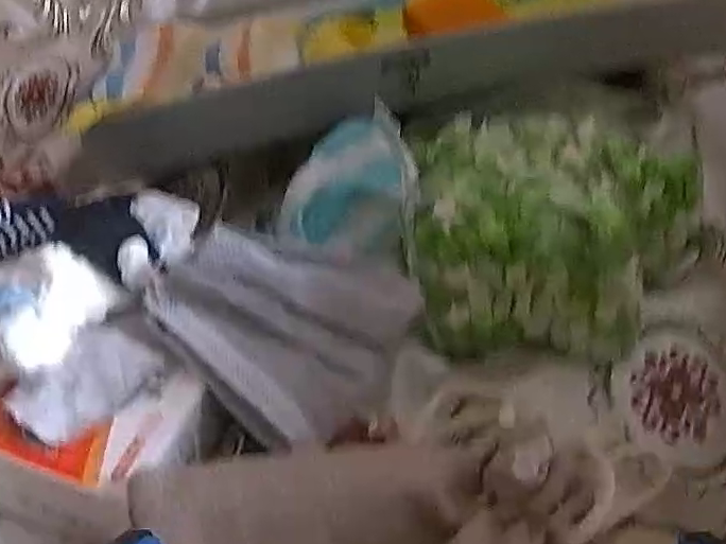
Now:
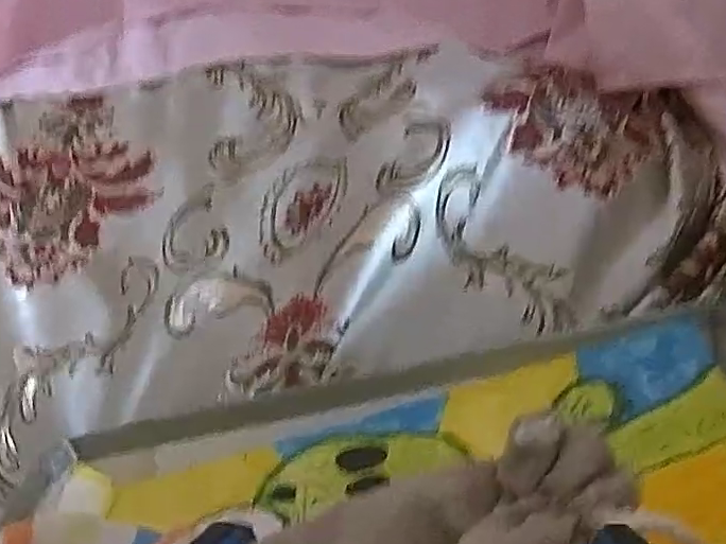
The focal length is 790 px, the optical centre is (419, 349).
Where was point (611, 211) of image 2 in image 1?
out of view
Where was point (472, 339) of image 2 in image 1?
out of view
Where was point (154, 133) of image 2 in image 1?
out of view
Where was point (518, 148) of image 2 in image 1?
out of view
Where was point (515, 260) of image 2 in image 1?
out of view
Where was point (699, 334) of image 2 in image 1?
out of view
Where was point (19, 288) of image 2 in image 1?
out of view
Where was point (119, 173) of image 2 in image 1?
out of view
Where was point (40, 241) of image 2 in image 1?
out of view
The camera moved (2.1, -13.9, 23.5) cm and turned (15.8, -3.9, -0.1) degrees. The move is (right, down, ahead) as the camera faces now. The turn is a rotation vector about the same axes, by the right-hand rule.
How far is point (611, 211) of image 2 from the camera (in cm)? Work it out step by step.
Match in image 1: out of view, so can't triangulate
Depth ~ 46.6 cm
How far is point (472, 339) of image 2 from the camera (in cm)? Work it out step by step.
Match in image 1: out of view, so can't triangulate
Depth ~ 42.2 cm
